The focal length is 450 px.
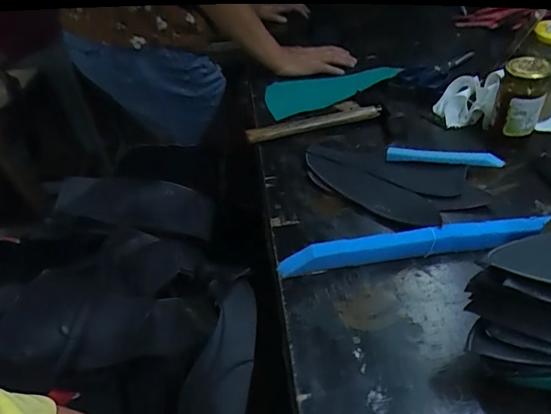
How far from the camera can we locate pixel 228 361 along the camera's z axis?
0.460m

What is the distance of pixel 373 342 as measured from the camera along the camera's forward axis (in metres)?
0.404

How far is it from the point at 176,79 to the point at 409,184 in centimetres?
65.1

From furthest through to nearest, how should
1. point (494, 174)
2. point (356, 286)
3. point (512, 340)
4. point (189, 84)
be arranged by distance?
point (189, 84)
point (494, 174)
point (356, 286)
point (512, 340)

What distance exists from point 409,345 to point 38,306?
0.460 m

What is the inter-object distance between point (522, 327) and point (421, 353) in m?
0.091

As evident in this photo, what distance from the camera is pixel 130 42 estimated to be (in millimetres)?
982

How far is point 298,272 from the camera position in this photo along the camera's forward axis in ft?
1.530

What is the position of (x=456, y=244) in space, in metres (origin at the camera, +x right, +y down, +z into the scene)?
(0.192, 0.039, 0.465)

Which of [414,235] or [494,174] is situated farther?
[494,174]

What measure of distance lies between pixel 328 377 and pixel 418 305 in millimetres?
116

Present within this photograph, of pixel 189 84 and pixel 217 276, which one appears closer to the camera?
pixel 217 276

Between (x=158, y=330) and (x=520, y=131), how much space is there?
21.13 inches

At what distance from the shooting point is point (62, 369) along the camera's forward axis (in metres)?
0.544

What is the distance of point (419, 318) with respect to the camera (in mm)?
419

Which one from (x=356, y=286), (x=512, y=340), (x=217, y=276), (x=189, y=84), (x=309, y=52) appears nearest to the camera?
(x=512, y=340)

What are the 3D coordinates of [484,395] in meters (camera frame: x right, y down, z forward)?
(0.169, 0.153, 0.354)

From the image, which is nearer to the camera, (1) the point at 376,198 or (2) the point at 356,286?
(2) the point at 356,286

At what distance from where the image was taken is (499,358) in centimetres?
34.0

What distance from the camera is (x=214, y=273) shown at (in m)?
0.509

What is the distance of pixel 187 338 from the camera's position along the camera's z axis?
20.40 inches

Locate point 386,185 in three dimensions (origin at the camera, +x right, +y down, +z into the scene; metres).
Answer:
(0.142, -0.027, 0.564)

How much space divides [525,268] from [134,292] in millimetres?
471
